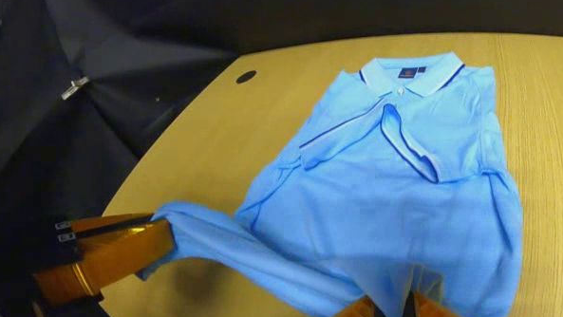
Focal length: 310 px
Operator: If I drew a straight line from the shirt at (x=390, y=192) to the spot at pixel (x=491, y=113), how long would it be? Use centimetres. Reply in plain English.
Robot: Estimated: 16.9 cm.
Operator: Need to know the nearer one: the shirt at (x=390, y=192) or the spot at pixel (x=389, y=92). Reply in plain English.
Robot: The shirt at (x=390, y=192), by the look of it.
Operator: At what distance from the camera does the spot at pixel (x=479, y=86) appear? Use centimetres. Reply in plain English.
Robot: The depth is 34.4 cm.
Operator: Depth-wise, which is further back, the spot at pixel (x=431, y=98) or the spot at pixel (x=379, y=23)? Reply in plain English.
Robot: The spot at pixel (x=379, y=23) is farther.
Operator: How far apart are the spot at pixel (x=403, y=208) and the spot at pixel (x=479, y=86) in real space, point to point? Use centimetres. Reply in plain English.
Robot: The distance is about 23.8 cm.
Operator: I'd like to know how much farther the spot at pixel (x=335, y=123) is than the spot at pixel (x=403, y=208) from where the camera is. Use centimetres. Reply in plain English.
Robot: 14.1 cm more distance.
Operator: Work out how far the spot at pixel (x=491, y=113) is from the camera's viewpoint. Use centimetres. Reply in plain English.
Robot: I'd say 29.5 cm.
